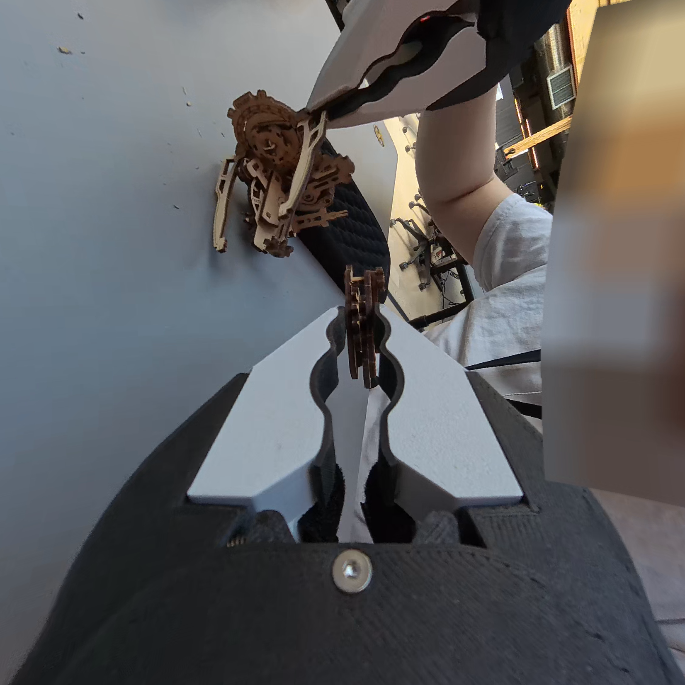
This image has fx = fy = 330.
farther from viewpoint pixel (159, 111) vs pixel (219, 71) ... pixel (219, 71)
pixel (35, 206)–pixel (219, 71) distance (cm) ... 18.2
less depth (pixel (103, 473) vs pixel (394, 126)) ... pixel (103, 473)
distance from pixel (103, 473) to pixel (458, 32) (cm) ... 25.6
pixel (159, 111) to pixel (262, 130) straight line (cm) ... 5.8
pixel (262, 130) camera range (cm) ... 18.3
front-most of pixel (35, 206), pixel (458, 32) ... pixel (35, 206)
